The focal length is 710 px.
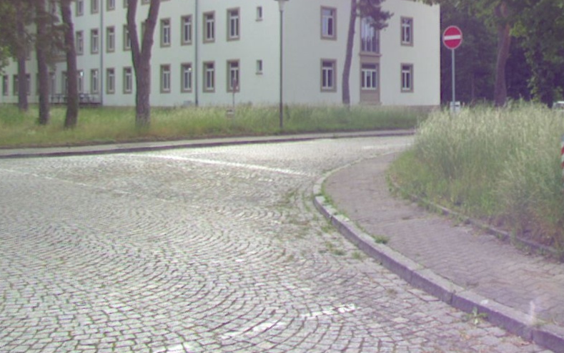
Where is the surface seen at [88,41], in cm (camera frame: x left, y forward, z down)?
(1734, 6657, -1192)

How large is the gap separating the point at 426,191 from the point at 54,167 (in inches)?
420

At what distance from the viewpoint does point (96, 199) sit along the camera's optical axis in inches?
474

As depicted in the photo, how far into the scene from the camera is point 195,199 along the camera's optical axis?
39.8ft

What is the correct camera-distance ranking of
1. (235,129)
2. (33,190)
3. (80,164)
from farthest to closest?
(235,129) > (80,164) > (33,190)

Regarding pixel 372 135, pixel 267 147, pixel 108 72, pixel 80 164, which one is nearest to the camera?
pixel 80 164

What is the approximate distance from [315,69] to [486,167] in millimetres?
38846

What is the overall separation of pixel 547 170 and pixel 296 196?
5912 millimetres

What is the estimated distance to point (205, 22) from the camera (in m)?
52.5

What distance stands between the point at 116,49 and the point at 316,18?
22026mm

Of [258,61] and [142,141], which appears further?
[258,61]

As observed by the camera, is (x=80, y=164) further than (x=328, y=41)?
No

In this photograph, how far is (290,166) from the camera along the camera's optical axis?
57.1ft

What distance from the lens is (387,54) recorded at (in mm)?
52378

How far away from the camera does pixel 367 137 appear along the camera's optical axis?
30.1 m

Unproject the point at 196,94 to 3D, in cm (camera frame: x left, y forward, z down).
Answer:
(621, 5363, -585)

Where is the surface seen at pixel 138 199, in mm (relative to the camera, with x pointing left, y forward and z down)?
(2268, 12042, 328)

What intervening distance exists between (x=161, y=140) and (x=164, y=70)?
32.6 metres

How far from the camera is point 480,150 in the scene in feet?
33.0

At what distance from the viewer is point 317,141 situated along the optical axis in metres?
28.0

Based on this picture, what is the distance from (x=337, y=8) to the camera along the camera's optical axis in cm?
4887

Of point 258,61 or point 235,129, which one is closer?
point 235,129

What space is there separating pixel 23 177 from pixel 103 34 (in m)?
51.5
